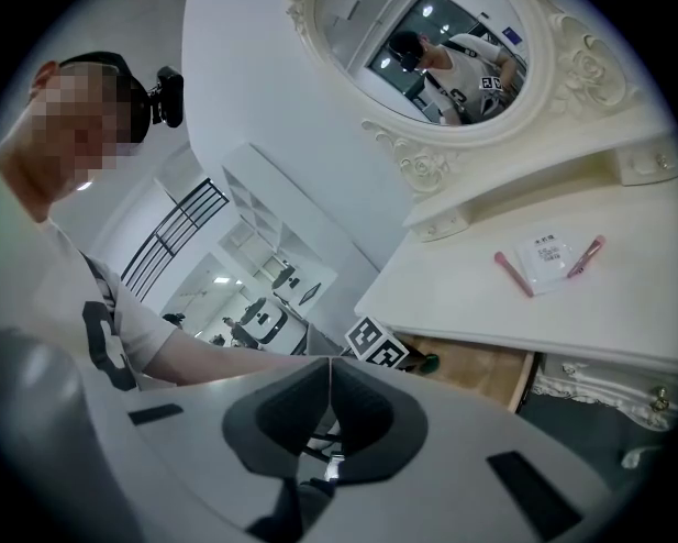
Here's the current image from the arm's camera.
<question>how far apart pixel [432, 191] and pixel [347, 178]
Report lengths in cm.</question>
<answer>That's roughly 40.2 cm.</answer>
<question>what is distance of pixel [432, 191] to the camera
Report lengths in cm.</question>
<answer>The camera is 47.0 cm from pixel [432, 191].</answer>
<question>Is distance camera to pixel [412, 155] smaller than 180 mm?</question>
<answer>No</answer>
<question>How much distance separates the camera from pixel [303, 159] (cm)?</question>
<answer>That's 79.8 cm.</answer>
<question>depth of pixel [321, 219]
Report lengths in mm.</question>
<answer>That's 1089 mm.</answer>
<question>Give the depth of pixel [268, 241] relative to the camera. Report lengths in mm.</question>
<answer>Approximately 1699 mm.</answer>
